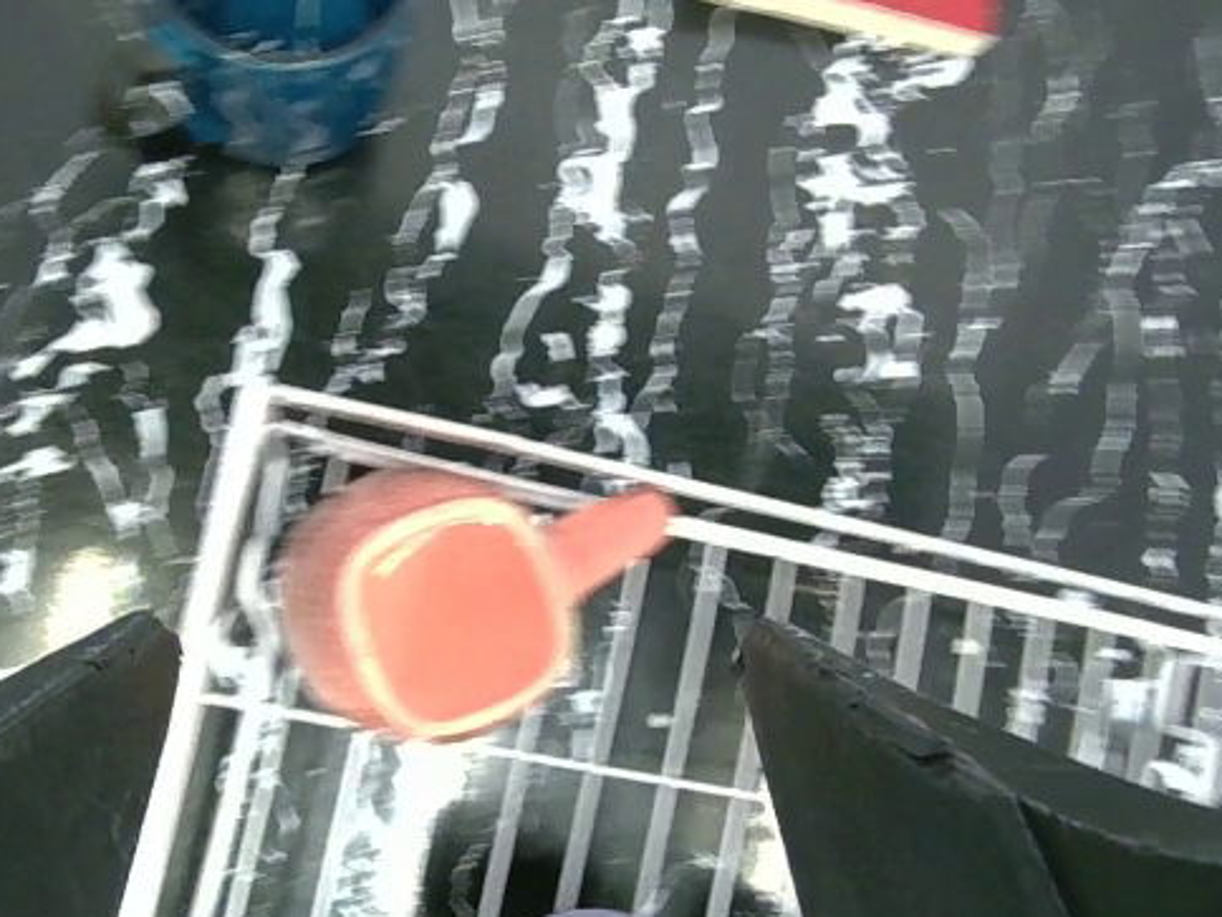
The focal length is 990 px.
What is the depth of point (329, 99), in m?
0.309
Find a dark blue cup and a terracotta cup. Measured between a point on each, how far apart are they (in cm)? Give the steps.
Dark blue cup: at (278, 26), depth ~ 36.6 cm
Terracotta cup: at (430, 599), depth ~ 21.7 cm
Gap across the image ~ 21.1 cm
Depth gap = 36.6 - 21.7 = 14.9 cm
Distance = sqrt(gap across the image**2 + depth gap**2) = sqrt(21.1**2 + 14.9**2) = 25.8 cm
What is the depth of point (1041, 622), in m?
0.413
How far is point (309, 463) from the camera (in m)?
0.360
